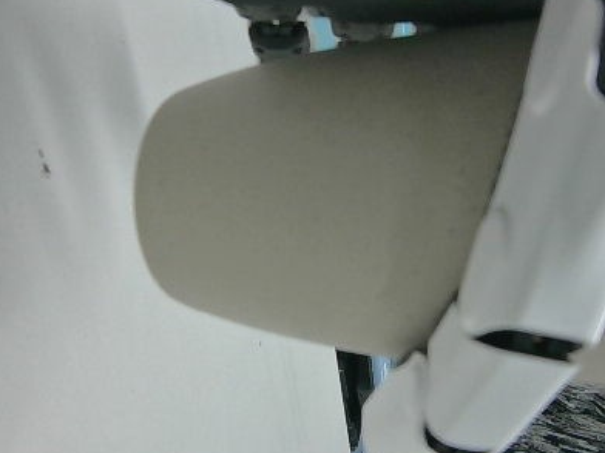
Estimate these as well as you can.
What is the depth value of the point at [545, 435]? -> 1.516 metres
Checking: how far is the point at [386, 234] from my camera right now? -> 0.116 metres
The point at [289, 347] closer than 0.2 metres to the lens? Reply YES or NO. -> NO
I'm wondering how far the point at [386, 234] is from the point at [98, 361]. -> 0.199 metres
